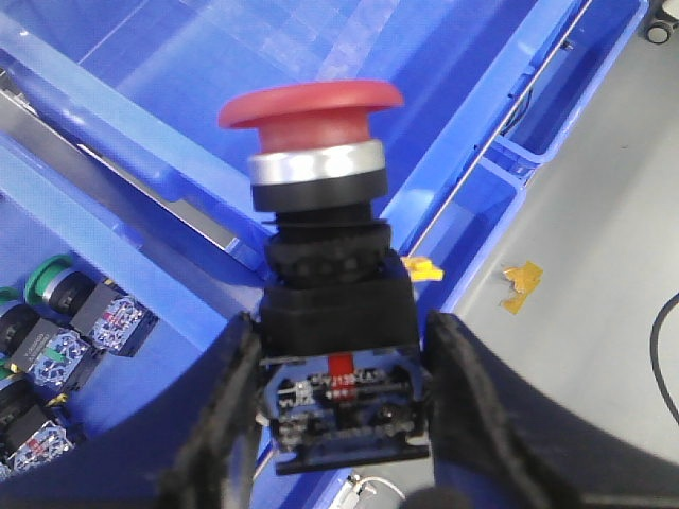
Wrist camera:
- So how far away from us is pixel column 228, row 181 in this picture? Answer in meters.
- Looks like 0.226 m.
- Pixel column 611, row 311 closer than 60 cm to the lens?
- no
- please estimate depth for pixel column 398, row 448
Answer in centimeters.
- Maybe 11.9 cm.
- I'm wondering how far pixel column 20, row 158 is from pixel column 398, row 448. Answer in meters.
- roughly 0.205 m
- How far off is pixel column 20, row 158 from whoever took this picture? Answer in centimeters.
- Maybe 22.9 cm.
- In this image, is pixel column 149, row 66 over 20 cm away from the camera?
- yes
